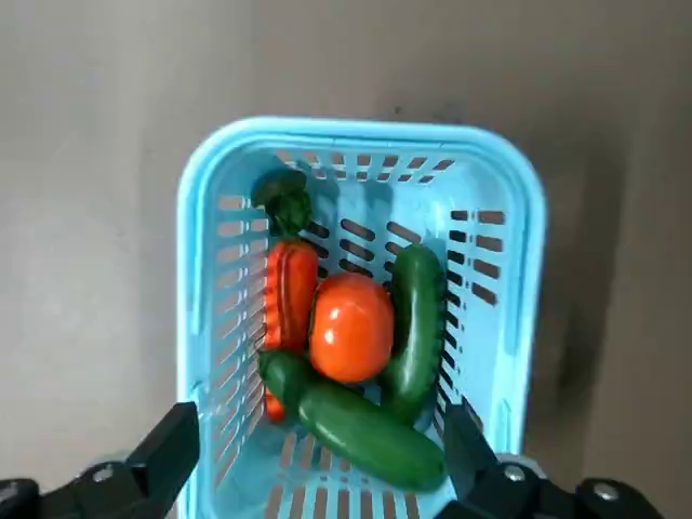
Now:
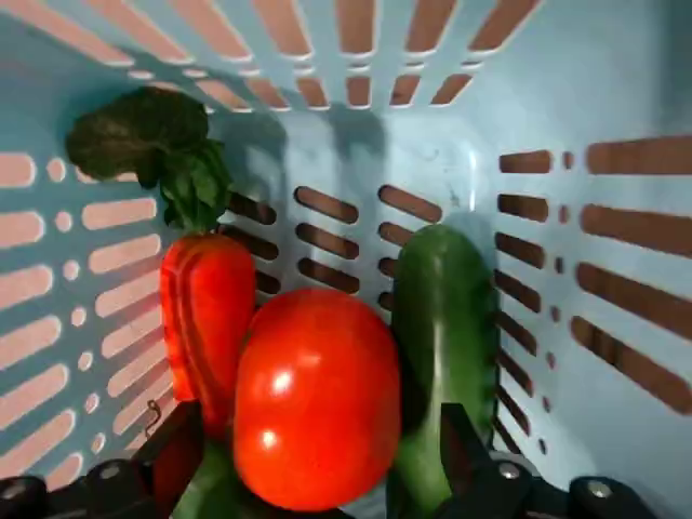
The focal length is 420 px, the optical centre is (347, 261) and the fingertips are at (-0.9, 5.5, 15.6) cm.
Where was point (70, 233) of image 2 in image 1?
[247, 232]
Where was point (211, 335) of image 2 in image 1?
[295, 293]
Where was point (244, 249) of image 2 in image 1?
[314, 250]
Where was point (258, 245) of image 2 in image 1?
[318, 249]
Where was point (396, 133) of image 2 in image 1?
[398, 195]
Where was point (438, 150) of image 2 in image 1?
[420, 205]
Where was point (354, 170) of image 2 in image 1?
[374, 212]
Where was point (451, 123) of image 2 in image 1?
[427, 192]
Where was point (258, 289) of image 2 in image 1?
[317, 274]
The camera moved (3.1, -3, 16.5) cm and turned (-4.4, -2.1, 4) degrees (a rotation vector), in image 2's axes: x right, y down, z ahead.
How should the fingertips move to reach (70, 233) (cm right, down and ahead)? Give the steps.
Match in image 1: (247, 232)
Lens distortion: small
With the camera's turn undone = (247, 232) rotated by (4.4, 2.1, -4) degrees = (260, 206)
Shift in x = 260 − 70 = 190 px
Pixels from centre = 260 − 347 = -87 px
Depth = (focal length × move right − pixels from centre × move ahead) ÷ shift = (420 × 3.1 − (-87) × 16.5) ÷ 190 = (1302 − (-1435.5)) ÷ 190 = 2737.5 ÷ 190 = 14.4 cm
Right of the camera = (x − centre x) × depth ÷ focal length = (70 − 347) × 14.4 ÷ 420 = -9.5 cm
Down from the camera = (y − centre y) × depth ÷ focal length = (233 − 261) × 14.4 ÷ 420 = -1.0 cm
Offset = (right, down, depth) − fingertips = (-9.5, -1.0, 14.4) − (-0.9, 5.5, 15.6) = (-8.6, -6.5, -1.2) cm
Between the fingers? no
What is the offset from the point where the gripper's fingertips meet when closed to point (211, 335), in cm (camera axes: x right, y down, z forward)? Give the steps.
Match in image 1: (295, 293)
Lens distortion: small
With the camera's turn undone = (295, 293) rotated by (4.4, 2.1, -4) degrees = (312, 264)
Shift in x = 312 − 211 = 101 px
Pixels from centre = 312 − 347 = -35 px
Depth = (focal length × move right − pixels from centre × move ahead) ÷ shift = (420 × 3.1 − (-35) × 16.5) ÷ 101 = (1302 − (-577.5)) ÷ 101 = 1879.5 ÷ 101 = 18.6 cm
Right of the camera = (x − centre x) × depth ÷ focal length = (211 − 347) × 18.6 ÷ 420 = -6.0 cm
Down from the camera = (y − centre y) × depth ÷ focal length = (335 − 261) × 18.6 ÷ 420 = 3.3 cm
Offset = (right, down, depth) − fingertips = (-6.0, 3.3, 18.6) − (-0.9, 5.5, 15.6) = (-5.1, -2.2, 3.0) cm
Between the fingers? no
